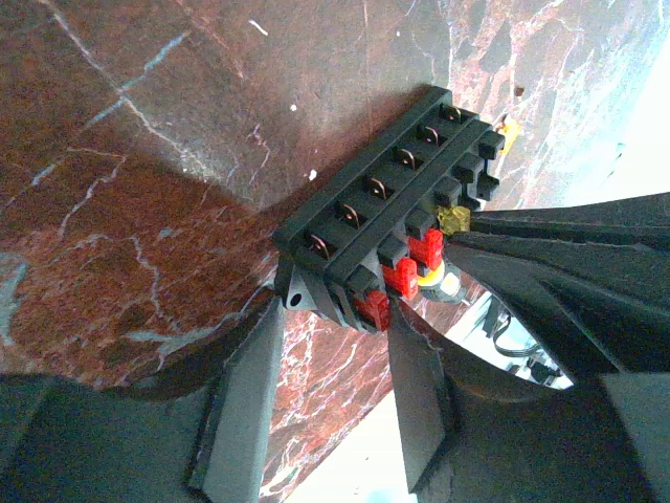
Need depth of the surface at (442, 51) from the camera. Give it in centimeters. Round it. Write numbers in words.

sixteen centimetres

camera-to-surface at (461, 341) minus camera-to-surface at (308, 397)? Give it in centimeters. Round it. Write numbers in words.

nineteen centimetres

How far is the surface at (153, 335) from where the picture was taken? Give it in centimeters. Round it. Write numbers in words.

twelve centimetres

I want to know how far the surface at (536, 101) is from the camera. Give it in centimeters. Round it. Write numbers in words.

twenty-five centimetres

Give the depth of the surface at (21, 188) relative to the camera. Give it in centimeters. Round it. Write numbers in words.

eight centimetres

